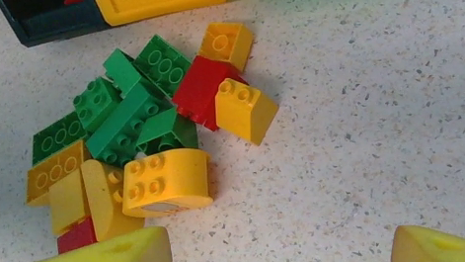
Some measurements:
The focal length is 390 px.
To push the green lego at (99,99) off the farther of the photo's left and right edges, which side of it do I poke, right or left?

left

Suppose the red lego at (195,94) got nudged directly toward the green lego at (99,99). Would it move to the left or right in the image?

left

